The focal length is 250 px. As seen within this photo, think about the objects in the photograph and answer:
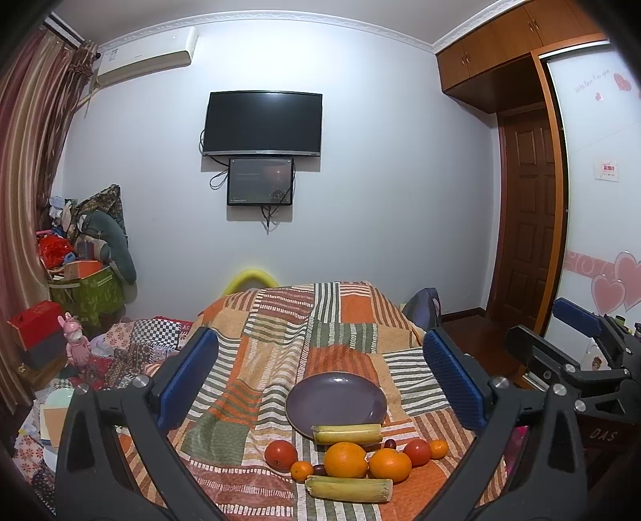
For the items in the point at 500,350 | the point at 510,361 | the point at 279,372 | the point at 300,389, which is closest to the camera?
the point at 300,389

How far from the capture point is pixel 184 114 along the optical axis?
1216 millimetres

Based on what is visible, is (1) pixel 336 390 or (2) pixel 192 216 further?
(2) pixel 192 216

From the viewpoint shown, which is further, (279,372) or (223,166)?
(223,166)

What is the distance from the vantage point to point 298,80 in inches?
52.39

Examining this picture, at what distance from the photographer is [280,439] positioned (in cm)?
32.5

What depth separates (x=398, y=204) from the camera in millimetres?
1653

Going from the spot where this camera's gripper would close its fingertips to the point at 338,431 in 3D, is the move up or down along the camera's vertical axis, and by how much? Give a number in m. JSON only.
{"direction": "down", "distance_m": 0.229}

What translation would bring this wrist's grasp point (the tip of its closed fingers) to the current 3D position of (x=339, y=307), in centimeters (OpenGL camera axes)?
(6.3, -13.4, -71.6)

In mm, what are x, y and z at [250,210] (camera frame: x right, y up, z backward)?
(-435, 295, -1453)

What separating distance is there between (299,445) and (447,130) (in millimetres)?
2153

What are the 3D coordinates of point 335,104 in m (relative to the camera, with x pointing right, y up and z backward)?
(0.092, 1.031, -1.418)

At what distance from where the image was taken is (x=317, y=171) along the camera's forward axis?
1.492m

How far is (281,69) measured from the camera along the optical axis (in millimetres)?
1286

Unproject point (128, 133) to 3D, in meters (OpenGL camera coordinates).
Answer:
(-1.321, 0.856, -1.134)

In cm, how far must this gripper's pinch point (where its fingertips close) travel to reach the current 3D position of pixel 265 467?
30.4

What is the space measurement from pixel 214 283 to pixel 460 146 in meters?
2.174

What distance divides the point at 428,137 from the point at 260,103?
1.240 metres

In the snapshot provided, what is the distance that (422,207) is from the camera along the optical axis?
169.8 centimetres

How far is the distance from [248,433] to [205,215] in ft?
4.416

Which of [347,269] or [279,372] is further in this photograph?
[347,269]

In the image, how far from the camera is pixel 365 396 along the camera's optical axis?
1.436 feet

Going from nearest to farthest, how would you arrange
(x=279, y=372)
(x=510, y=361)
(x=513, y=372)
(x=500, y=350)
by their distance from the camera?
(x=279, y=372), (x=513, y=372), (x=510, y=361), (x=500, y=350)

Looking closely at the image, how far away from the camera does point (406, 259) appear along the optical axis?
175.2cm

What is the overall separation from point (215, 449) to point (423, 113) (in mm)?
2143

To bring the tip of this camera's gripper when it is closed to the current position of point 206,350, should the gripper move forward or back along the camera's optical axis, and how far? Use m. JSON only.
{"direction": "back", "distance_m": 0.026}

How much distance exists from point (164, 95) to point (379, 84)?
1525 mm
